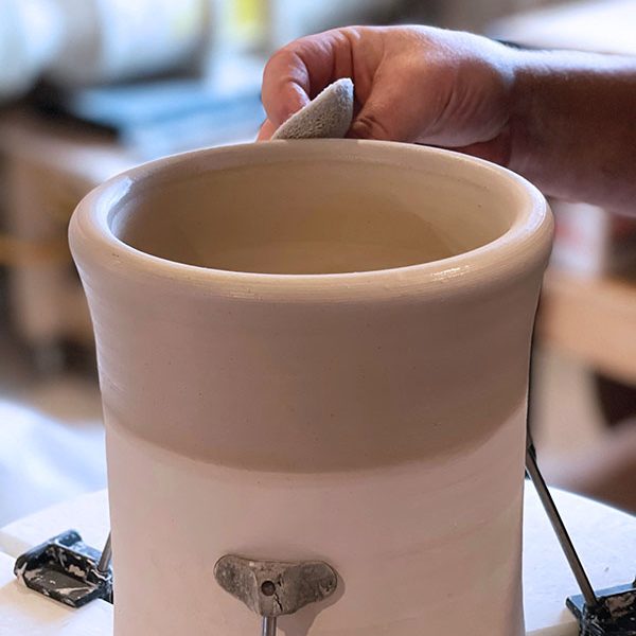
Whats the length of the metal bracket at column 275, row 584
Somewhere around 1.8 inches.
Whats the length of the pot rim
Somewhere around 7.5 inches.
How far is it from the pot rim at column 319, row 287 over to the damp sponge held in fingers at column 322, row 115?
Approximately 6.5 inches.
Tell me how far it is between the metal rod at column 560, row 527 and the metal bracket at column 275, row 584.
~7.2 inches
